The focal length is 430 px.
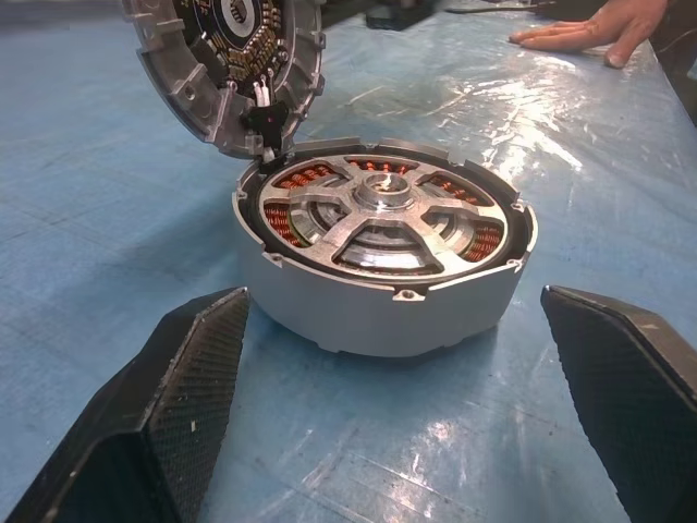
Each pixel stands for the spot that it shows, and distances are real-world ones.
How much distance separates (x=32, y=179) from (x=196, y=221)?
86 millimetres

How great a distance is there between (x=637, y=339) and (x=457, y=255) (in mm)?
57

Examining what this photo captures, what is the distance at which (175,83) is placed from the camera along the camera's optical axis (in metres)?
0.116

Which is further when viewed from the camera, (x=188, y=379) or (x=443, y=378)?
(x=443, y=378)

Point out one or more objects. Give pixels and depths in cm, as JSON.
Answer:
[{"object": "spoked rotor", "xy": [381, 219], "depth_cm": 13.2}, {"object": "motor housing", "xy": [386, 262], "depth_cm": 12.0}]

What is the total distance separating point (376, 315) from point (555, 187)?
17.3 centimetres

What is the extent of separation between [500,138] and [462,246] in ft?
0.612

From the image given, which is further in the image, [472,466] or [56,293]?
[56,293]

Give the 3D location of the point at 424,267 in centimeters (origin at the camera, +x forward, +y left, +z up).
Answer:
(11.9, -2.0, -0.1)

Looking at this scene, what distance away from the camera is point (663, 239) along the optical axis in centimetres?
19.7

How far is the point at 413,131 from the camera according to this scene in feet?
0.929

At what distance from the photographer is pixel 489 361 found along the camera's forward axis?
131 millimetres

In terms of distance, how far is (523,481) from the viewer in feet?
0.337

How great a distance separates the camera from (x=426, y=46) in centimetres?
50.4

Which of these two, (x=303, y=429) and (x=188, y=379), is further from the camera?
(x=303, y=429)

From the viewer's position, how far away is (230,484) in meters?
0.097

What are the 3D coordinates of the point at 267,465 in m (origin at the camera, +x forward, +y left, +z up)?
(0.101, 0.019, -0.048)

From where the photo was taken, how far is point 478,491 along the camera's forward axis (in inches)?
3.93
